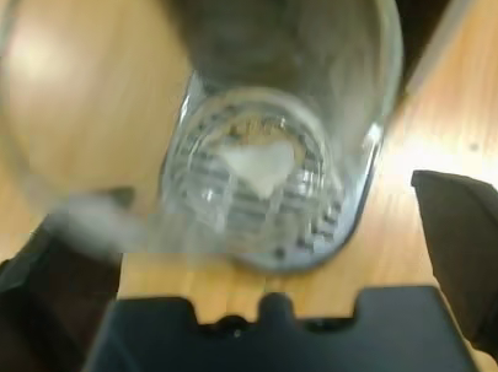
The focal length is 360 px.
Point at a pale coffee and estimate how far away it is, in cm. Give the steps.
Location: (256, 160)
Edges: (233, 173), (293, 166)
Apparent span = sqrt((293 - 233)^2 + (173 - 166)^2) = 60 px
True span ≈ 2.4 cm
Depth = focal length * true span / apparent span = 360 * 2.4 / 60 = 14.4 cm
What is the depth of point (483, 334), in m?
0.085
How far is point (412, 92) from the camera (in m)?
0.165
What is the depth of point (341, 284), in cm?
16.1
